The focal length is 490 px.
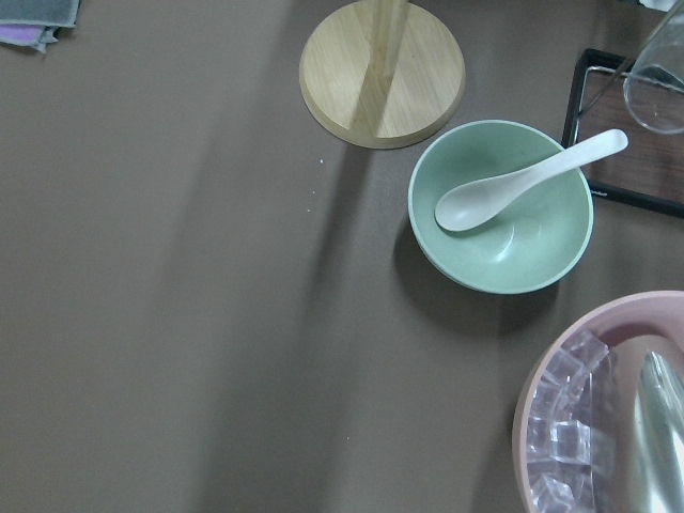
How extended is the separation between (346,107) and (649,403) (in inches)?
12.50

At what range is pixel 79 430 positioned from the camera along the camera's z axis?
37.5 cm

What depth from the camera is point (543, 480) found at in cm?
30.7

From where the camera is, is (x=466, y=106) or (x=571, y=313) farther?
(x=466, y=106)

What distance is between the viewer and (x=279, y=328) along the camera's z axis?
0.395m

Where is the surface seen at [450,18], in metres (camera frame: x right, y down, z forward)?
(0.102, -0.226, 0.472)

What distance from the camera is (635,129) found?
0.436 meters

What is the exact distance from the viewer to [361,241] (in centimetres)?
41.5

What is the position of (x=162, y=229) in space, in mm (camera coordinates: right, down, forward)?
(-152, -22, 417)

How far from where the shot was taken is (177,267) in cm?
40.8

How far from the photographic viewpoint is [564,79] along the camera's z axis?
1.489ft

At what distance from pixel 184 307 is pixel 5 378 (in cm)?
14.7

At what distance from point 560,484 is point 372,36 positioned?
35.7 centimetres

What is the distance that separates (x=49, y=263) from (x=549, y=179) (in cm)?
41.0

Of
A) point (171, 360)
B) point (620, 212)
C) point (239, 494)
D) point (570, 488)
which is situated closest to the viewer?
point (570, 488)

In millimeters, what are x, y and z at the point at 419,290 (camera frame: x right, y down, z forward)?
(62, 29, 403)

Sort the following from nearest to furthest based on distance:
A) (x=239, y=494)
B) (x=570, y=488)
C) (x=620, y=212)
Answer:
(x=570, y=488) < (x=239, y=494) < (x=620, y=212)

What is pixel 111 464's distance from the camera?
14.51 inches

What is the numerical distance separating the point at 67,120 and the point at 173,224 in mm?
145

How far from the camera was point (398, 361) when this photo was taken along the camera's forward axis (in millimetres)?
388

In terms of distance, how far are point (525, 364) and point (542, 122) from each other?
0.708ft

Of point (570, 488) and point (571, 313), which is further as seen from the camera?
point (571, 313)

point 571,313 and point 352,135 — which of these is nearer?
point 571,313
